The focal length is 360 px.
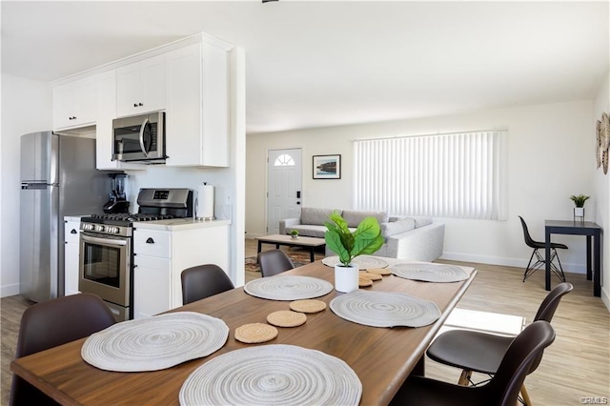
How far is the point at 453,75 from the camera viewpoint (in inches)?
159

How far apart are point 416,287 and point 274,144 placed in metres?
7.00

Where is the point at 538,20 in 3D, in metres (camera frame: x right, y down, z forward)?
(1.78, -1.39, 2.73)

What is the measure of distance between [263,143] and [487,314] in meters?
6.27

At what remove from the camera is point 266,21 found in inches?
109

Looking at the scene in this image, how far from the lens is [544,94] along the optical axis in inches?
191

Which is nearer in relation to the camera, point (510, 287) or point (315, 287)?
point (315, 287)

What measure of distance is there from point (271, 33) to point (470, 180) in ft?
14.7

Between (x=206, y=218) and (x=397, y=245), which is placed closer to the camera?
(x=206, y=218)

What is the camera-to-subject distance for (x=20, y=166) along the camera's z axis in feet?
13.4

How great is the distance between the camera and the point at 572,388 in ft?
7.20

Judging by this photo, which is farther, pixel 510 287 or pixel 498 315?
pixel 510 287

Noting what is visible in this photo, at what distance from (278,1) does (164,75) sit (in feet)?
4.57

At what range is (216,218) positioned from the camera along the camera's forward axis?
338cm

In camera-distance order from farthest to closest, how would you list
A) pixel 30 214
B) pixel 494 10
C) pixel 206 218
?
pixel 30 214 > pixel 206 218 > pixel 494 10

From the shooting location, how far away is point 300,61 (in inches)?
143

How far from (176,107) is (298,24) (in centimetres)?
128

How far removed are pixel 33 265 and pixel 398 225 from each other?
4.41 meters

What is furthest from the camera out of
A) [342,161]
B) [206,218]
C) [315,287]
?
[342,161]

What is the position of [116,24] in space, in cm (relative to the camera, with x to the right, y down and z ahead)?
(-147, -140, 280)

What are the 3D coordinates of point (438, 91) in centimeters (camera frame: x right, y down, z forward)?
(174, -145, 465)

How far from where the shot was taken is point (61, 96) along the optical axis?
167 inches

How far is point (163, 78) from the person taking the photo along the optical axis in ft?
10.7
